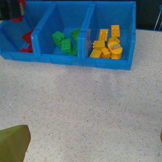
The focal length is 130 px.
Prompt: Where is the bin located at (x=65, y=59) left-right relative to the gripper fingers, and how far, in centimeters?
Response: 9.1 centimeters to the left, approximately.

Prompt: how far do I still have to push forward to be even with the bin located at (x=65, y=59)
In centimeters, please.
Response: Approx. 34.5 centimeters.

